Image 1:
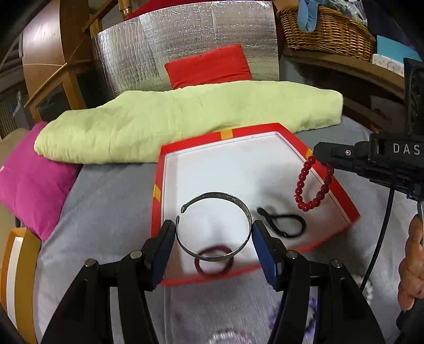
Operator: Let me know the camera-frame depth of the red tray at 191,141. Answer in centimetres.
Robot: ~32.7 cm
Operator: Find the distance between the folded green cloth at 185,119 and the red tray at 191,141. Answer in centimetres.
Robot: ~4.8 cm
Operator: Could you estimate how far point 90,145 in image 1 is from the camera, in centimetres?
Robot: ~27.3 cm
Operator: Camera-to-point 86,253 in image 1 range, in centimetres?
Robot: ~19.2 cm
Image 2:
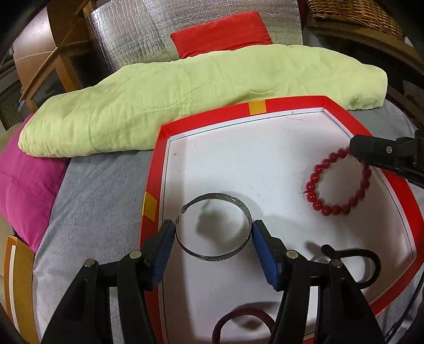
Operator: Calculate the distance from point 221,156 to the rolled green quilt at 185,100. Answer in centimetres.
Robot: ~9.3 cm
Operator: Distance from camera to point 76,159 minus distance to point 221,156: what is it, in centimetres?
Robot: ~8.1 cm
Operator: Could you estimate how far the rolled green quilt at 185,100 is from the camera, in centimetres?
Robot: ~19.8 cm
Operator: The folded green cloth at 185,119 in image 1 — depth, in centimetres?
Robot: ~31.8 cm
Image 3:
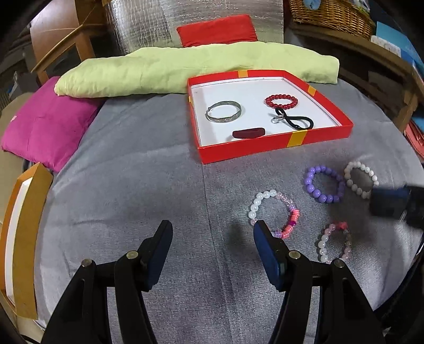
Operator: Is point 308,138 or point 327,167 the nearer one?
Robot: point 327,167
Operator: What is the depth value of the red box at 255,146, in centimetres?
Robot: ~19.6 cm
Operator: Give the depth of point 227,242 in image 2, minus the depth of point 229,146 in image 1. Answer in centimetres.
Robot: -20.2 cm
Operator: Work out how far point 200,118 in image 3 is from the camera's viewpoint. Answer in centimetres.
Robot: ~26.9 cm
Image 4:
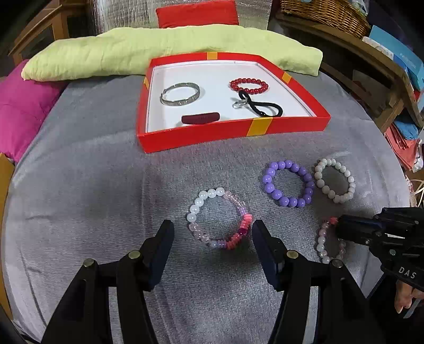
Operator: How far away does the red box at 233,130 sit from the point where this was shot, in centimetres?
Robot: ~17.1 cm
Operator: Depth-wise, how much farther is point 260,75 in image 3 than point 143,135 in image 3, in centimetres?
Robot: ~7.8 cm
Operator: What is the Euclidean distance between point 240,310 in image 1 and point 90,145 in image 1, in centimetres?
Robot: ~38.8 cm
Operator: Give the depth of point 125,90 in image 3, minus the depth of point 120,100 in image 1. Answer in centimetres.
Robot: -15.9 cm
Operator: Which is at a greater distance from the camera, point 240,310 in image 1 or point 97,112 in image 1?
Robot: point 97,112 in image 1
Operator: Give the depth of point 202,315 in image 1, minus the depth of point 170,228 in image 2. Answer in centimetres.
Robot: 2.1 cm
